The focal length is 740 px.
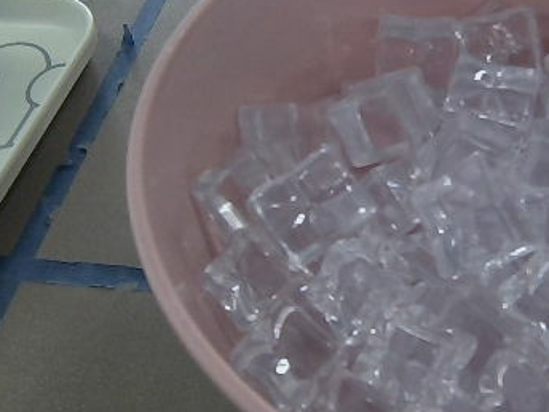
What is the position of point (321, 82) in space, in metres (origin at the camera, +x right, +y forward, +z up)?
(0.015, 0.243, 0.041)

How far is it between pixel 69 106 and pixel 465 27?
0.592 feet

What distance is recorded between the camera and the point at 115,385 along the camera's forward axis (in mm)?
242

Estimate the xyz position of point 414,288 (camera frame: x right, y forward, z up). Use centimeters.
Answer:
(3.4, 17.8, -2.0)

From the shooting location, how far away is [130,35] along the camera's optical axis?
36.1 centimetres

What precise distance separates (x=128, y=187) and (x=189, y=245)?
0.023 meters

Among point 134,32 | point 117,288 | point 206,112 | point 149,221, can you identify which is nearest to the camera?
point 149,221

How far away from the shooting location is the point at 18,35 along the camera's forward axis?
36.9cm

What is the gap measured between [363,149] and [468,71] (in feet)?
0.139

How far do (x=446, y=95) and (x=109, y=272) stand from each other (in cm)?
13.3

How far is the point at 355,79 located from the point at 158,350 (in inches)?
4.34

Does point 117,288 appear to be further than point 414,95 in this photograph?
Yes

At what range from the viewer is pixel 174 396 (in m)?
0.236

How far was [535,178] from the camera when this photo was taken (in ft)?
0.647

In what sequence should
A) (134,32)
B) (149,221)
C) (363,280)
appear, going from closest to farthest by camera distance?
(149,221), (363,280), (134,32)

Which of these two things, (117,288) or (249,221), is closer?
(249,221)

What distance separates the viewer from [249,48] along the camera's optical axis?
0.219 metres

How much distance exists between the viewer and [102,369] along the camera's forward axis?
24.7 centimetres

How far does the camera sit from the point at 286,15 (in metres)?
0.226

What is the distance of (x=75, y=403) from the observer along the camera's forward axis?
0.241m

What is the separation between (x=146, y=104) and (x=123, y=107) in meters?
0.154

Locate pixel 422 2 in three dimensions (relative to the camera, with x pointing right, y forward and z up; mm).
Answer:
(49, 244, 68)
